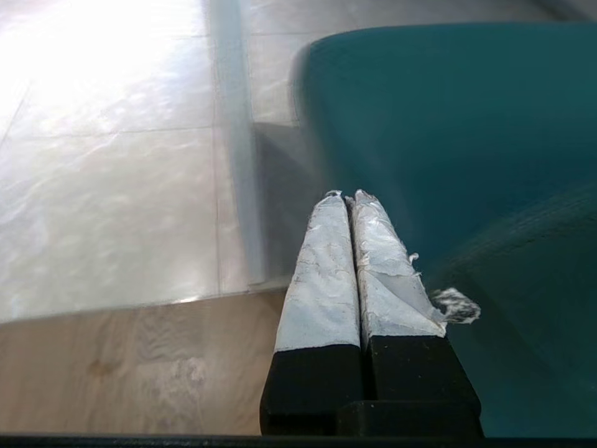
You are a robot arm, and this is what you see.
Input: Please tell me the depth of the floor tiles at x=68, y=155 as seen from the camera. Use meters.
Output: Roughly 1.165 m
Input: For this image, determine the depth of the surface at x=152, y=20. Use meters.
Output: Roughly 1.701 m
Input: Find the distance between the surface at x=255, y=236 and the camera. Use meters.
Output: Roughly 0.787 m
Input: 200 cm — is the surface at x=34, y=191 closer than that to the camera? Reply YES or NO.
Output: YES
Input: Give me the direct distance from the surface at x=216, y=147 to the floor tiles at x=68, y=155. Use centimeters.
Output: Roughly 41.7 cm
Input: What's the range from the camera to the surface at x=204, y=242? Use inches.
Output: Roughly 38.8 in
